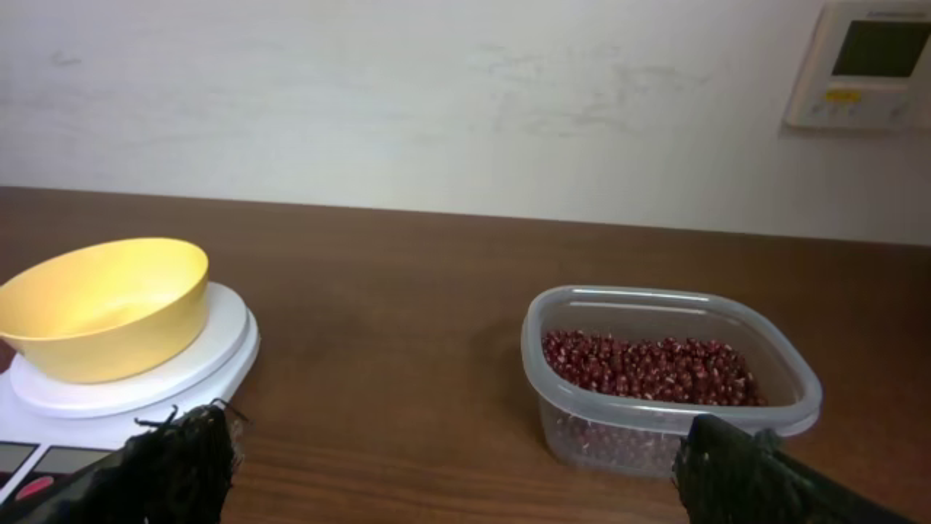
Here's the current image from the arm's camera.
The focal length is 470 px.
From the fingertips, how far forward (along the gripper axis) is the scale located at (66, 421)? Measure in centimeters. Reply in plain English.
Estimated 14.0 centimetres.
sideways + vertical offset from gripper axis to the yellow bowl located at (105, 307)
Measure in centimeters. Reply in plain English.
It's 26.1 centimetres to the left and 10.1 centimetres down in the gripper's frame.
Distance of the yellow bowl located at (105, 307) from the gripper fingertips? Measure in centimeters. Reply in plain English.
Estimated at 35.8 centimetres.
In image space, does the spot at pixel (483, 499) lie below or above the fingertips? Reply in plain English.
The spot at pixel (483, 499) appears below the fingertips in the camera image.
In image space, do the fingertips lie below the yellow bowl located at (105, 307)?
Yes.
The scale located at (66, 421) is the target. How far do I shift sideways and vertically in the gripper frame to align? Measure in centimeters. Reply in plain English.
The alignment correction needed for the scale located at (66, 421) in the gripper frame is 23.6 centimetres to the left and 13.1 centimetres down.
